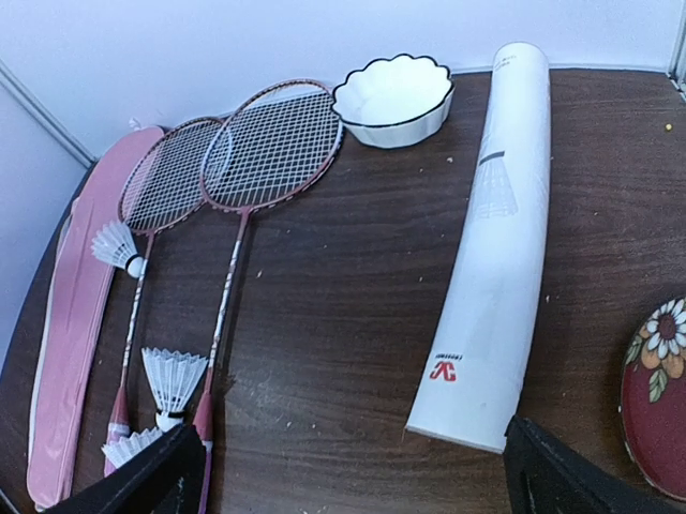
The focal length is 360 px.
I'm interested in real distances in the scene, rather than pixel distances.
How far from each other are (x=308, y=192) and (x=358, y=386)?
217mm

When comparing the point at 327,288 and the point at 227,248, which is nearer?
the point at 327,288

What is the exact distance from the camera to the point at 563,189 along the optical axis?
299 millimetres

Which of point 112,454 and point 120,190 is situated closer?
point 112,454

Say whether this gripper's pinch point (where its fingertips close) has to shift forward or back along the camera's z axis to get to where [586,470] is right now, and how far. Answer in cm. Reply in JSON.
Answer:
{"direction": "back", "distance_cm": 3.3}

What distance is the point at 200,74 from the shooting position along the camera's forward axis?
0.511 m

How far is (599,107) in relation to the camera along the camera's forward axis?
0.331m

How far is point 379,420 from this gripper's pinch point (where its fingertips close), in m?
0.177

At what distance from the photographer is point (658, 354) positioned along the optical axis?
0.194m

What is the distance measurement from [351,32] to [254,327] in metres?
0.393

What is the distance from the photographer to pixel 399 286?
0.998 ft

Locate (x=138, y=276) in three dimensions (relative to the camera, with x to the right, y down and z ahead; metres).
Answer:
(-0.263, 0.027, 0.405)

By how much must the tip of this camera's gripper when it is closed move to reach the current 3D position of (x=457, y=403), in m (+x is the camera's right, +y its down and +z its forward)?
(0.059, 0.028, 0.094)

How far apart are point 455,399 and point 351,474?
113 mm

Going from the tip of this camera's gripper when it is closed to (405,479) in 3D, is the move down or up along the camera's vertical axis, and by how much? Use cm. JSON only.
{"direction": "down", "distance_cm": 10.6}

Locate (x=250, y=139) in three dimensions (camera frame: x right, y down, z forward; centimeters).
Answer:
(-13.3, -15.7, 46.6)

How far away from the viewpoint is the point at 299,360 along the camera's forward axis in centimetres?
29.8

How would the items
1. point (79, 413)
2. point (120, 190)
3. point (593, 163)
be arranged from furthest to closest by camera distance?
point (120, 190) > point (79, 413) > point (593, 163)

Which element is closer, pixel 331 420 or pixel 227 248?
pixel 331 420

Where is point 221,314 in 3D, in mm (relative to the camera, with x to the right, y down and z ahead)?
(-121, 57, 331)

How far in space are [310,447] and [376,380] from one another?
76 mm

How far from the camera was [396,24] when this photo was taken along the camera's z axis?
408 millimetres

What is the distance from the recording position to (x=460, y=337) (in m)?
0.207

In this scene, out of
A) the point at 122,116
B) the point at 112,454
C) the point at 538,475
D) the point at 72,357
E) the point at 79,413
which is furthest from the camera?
the point at 122,116

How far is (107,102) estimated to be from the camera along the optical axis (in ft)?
1.859

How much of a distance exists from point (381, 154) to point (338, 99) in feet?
0.289

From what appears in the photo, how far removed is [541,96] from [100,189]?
0.710m
